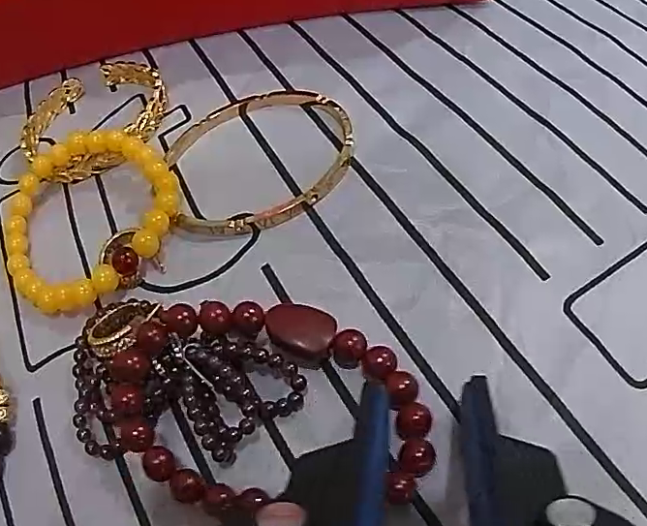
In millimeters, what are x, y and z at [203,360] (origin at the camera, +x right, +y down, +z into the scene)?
(-27, 22, 133)

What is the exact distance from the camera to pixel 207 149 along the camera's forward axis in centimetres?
18.8

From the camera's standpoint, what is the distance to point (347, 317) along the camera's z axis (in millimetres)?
144

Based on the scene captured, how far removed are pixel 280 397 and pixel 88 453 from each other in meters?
0.050

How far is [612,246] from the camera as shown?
141 mm

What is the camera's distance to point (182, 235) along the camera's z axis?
169mm

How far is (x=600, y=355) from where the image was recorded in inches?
4.95

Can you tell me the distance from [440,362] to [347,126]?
8.2 centimetres

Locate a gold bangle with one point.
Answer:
(258,171)

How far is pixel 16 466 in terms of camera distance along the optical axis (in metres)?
0.136

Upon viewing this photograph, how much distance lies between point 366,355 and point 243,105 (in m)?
0.105

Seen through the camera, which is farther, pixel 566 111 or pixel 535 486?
pixel 566 111

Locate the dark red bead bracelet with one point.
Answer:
(365, 355)

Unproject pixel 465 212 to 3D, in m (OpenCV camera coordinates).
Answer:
(0.037, -0.013, 0.156)

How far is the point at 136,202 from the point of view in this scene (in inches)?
7.12

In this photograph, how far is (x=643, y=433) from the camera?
0.113 metres

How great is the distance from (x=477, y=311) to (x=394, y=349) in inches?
0.86

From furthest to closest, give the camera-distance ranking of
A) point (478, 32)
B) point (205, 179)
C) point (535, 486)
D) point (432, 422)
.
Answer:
point (478, 32) → point (205, 179) → point (432, 422) → point (535, 486)
